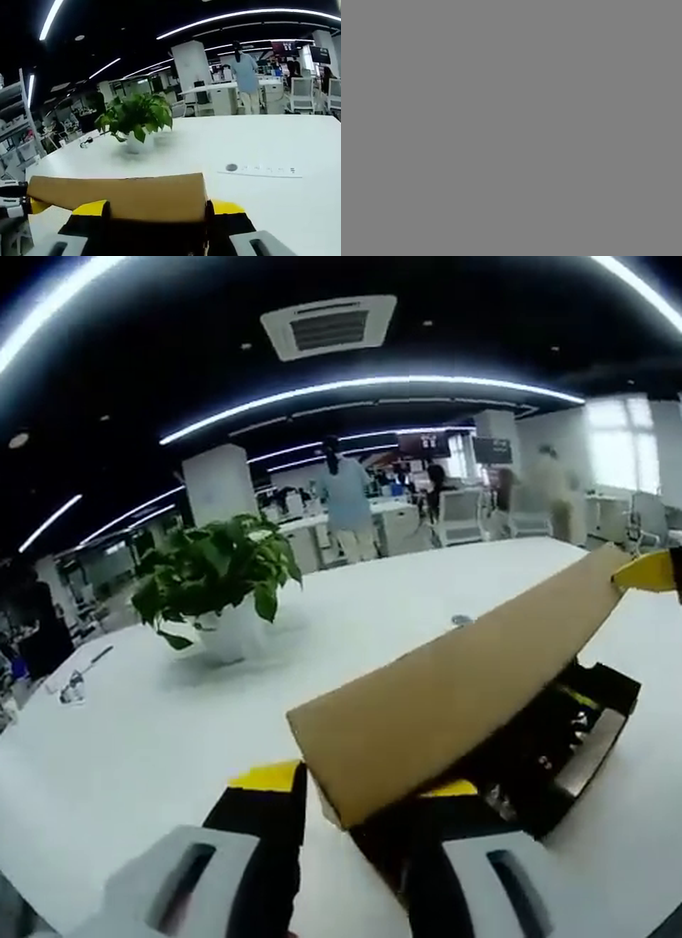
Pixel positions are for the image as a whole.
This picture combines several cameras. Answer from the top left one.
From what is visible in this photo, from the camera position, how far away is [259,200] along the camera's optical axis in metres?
0.285

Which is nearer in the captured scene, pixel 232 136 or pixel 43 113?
pixel 232 136

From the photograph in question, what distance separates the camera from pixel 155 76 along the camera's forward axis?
5520mm

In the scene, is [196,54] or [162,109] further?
[196,54]

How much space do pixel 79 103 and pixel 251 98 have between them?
18.240 ft

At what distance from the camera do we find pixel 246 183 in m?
0.357

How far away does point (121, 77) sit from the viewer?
5302mm

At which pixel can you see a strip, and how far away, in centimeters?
[232,168], 44.1 centimeters

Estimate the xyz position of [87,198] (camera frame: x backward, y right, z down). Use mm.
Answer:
(-116, -81, 69)

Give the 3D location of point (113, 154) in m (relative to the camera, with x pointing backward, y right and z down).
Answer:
(-0.784, -0.322, 0.145)

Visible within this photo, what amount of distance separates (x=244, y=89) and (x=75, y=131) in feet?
16.792

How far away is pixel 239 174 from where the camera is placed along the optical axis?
0.400 metres

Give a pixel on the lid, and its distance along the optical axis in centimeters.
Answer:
(135, 196), 10.7 centimeters

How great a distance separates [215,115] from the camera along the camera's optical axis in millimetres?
3187

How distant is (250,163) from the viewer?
435 mm

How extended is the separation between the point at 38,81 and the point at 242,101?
560.3 centimetres

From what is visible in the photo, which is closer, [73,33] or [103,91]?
[73,33]

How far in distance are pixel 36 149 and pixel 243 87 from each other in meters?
3.456

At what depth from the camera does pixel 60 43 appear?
7.264ft
